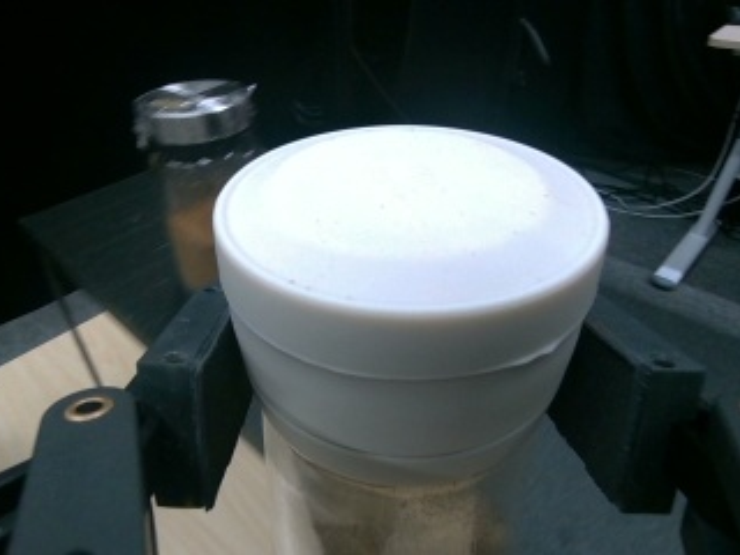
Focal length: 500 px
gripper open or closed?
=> It's partly open, with the fingers spread apart on either side of an object.
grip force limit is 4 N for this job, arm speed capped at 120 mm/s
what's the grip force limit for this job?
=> The grip force limit is 4 N.
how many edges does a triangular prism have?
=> A triangular prism has 9 edges.
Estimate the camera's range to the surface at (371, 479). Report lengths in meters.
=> 0.074
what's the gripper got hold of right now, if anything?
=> It has a clear container with a big white lid between its fingers.
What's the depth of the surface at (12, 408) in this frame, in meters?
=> 0.491
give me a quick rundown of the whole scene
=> A white-lidded container sits between two dark gripper fingers in the foreground. Behind it on the left is a clear jar with a shiny metal lid and something orange-brown inside, near a dark flat surface. The background is mostly black, with some pale cables and a grey metal leg on the right.
